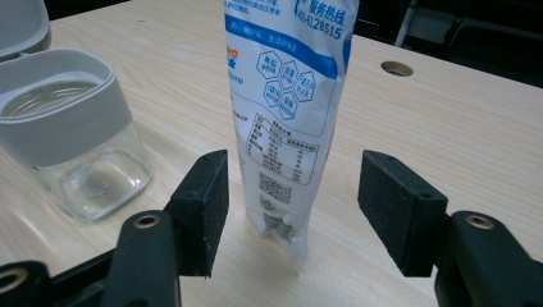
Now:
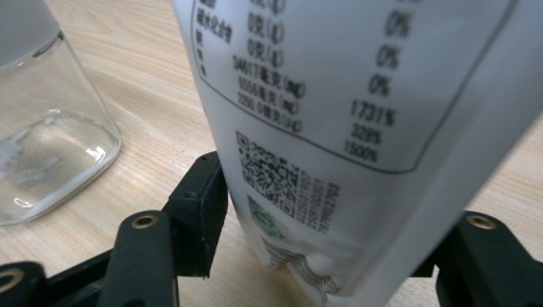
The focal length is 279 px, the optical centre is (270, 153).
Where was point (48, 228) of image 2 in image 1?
[108, 225]
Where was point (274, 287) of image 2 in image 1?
[235, 266]
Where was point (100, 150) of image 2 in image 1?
[137, 179]
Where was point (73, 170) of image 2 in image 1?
[121, 191]
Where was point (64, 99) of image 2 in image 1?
[114, 141]
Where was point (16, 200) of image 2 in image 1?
[86, 206]
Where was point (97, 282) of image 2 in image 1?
on the gripper
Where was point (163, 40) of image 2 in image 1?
[179, 97]
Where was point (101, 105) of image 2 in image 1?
[137, 146]
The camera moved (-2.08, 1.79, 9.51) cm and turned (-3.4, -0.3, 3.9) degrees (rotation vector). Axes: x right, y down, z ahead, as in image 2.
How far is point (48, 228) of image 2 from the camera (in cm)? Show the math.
Same point in image 1: (108, 225)
Lens distortion: small
Corrected for the turn = (108, 225) rotated by (3.4, 0.3, -3.9) degrees = (117, 218)
Disparity in x = 117 - 48 = 69 px
Pixels from centre = 117 - 270 = -153 px
Depth = (focal length × move right - pixels from centre × move ahead) / disparity = (279 × (-2.08) - (-153) × 9.51) / 69 = (-580.32 - (-1455.03)) / 69 = 874.71 / 69 = 12.7 cm
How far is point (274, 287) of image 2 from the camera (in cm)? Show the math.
Same point in image 1: (235, 266)
Lens distortion: small
Corrected for the turn = (235, 266) rotated by (3.4, 0.3, -3.9) degrees = (244, 249)
Disparity in y = 249 - 287 = -38 px
Pixels from centre = 249 - 153 = 96 px
Depth = (focal length × move down - pixels from centre × move ahead) / disparity = (279 × 1.79 - 96 × 9.51) / (-38) = (499.41 - 912.96) / (-38) = -413.55 / (-38) = 10.9 cm
